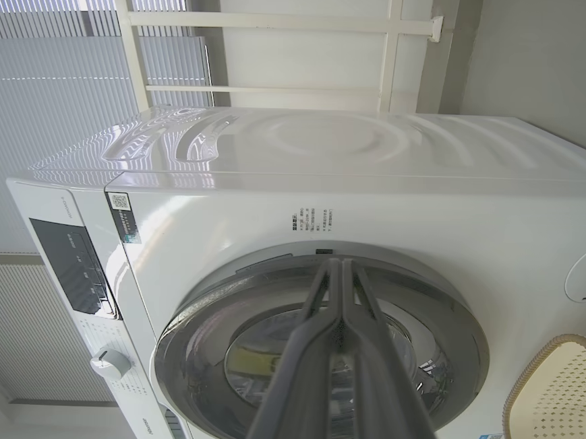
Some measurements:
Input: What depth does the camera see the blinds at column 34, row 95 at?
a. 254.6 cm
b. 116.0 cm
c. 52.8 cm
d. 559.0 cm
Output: b.
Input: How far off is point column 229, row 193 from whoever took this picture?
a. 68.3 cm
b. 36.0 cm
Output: b.
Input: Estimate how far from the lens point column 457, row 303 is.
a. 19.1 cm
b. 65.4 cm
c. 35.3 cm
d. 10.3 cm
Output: c.
